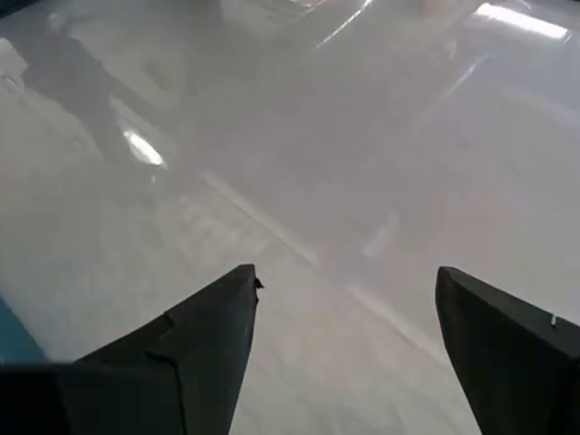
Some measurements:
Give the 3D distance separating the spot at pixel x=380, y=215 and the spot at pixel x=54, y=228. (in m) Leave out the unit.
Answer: 0.244
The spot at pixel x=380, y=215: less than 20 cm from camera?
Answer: no
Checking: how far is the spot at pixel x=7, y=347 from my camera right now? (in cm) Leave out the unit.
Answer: 20.2
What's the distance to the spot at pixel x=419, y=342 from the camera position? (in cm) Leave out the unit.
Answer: 21.6
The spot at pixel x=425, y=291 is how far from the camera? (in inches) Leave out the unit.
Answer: 9.1
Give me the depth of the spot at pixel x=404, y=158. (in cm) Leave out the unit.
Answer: 28.8
